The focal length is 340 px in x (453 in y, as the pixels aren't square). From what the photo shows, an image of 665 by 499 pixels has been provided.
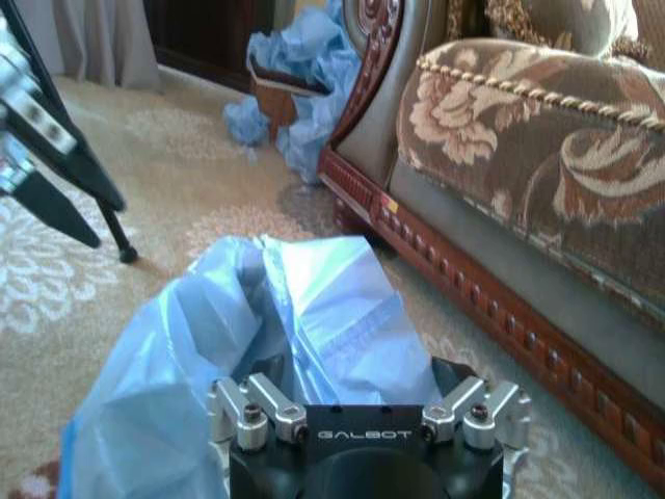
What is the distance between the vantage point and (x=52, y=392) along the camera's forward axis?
0.453 metres

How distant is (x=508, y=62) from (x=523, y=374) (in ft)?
1.582

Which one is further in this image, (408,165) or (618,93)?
(408,165)

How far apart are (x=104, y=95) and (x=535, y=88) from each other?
1.476 meters

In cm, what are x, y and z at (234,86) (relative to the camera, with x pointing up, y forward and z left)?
(70.9, 188.2, 56.7)

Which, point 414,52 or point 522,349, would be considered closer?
point 522,349

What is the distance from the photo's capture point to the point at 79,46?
133.0 centimetres

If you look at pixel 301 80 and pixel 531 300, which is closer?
pixel 531 300

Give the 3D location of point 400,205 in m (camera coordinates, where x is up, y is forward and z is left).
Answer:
(0.091, 0.812, -0.156)

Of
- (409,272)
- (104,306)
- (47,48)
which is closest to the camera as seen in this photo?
(104,306)

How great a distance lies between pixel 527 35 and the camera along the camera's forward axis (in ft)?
2.121

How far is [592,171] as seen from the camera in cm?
46.2

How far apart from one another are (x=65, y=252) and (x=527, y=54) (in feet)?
2.880

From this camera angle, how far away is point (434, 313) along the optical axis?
82.4 centimetres

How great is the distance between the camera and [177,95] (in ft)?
5.035

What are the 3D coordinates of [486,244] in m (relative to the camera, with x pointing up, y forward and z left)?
(0.016, 0.658, -0.295)

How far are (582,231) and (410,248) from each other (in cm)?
36.5

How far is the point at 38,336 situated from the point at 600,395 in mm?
870

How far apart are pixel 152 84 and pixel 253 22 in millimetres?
779

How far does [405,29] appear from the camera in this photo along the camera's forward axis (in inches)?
29.58

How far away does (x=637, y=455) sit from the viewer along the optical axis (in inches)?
19.59

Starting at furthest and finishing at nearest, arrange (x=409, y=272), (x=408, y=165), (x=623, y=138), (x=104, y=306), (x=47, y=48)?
(x=47, y=48), (x=409, y=272), (x=408, y=165), (x=104, y=306), (x=623, y=138)

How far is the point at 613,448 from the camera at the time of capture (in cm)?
52.2
